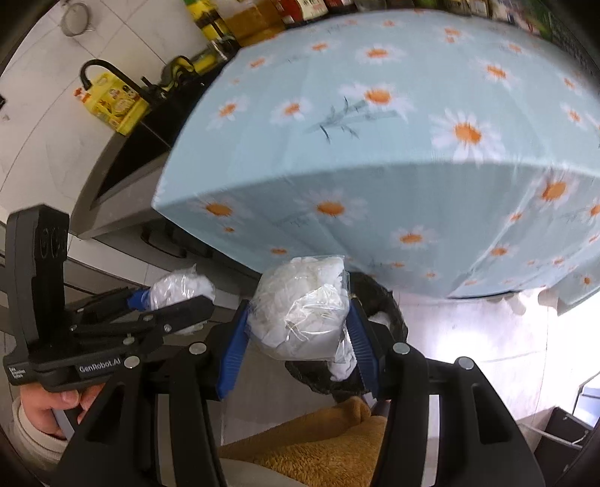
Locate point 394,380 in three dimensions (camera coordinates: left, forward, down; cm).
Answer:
(-3.2, 6.3, 4.4)

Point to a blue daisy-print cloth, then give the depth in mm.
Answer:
[394,149], 124 mm

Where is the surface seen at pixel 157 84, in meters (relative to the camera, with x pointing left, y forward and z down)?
(0.435, 0.478, -0.512)

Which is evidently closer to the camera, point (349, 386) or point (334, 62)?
point (334, 62)

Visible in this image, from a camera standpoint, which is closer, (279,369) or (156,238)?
(156,238)

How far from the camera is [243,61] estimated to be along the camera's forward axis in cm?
30.5

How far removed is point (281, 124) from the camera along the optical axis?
0.569 feet

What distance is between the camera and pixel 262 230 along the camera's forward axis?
255mm

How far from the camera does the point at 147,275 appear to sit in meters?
0.66

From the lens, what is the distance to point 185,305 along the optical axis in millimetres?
136

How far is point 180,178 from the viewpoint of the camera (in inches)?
8.23

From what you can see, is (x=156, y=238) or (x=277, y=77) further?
(x=156, y=238)

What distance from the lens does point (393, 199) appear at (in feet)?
0.52

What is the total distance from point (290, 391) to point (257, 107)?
1.03 meters

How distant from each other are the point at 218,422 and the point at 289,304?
1268 mm

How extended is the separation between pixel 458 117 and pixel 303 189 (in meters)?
0.13

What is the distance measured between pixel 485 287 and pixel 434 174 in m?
0.41

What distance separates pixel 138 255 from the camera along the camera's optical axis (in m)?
0.61
